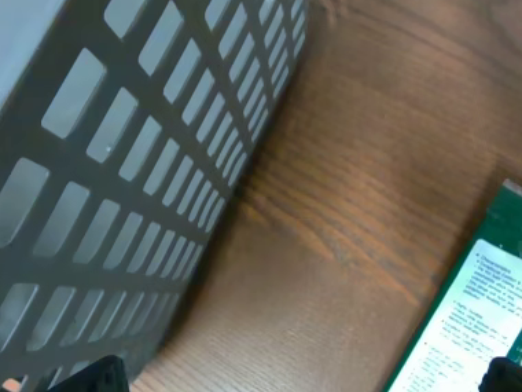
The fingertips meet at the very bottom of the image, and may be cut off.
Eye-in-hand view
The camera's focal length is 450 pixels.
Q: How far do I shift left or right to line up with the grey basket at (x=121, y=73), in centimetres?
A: left: 6.1
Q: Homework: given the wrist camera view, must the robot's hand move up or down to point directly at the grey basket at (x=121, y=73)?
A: up
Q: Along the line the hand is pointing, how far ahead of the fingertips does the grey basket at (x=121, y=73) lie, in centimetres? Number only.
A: 9.0
